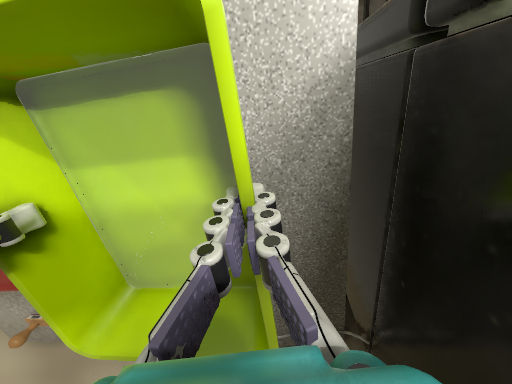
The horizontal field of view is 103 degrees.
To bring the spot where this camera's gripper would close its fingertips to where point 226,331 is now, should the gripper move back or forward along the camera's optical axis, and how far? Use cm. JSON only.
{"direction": "forward", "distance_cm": 7.8}

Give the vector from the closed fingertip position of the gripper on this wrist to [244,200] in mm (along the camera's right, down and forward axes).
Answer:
(0, -6, -24)

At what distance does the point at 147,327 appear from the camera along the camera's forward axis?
0.245 m

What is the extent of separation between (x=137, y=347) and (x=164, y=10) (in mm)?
309

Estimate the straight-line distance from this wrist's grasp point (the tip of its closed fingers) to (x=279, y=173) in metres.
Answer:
0.180

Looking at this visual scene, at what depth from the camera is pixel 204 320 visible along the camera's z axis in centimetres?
7.9

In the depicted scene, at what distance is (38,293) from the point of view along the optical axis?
0.199 metres

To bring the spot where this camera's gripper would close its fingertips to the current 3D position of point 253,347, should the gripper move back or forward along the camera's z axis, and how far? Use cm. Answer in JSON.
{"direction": "forward", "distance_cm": 6.1}

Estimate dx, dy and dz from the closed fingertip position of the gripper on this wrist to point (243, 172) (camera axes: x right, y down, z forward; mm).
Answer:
(0, -23, -32)

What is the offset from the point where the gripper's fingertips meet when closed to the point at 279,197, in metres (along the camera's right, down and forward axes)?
(0.046, -0.002, 0.188)

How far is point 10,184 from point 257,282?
23.5 centimetres

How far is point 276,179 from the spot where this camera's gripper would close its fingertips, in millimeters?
182

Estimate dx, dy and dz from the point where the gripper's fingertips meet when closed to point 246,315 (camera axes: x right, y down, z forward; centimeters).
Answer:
(-0.4, 13.3, 8.9)

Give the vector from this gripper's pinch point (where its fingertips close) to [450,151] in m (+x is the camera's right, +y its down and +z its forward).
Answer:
(0.176, -0.047, 0.029)

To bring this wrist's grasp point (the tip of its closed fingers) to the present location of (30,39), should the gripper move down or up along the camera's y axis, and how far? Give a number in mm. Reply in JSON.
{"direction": "up", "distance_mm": 106}

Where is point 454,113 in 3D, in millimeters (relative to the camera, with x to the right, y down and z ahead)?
(165, -65, 170)

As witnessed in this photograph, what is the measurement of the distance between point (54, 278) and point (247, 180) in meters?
0.243

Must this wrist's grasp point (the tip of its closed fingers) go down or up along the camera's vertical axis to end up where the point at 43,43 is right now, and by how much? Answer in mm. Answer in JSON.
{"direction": "up", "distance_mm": 108}

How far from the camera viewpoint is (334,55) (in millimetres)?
247

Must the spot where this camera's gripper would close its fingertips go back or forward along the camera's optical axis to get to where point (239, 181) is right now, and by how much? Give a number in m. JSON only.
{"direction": "back", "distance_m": 0.029}
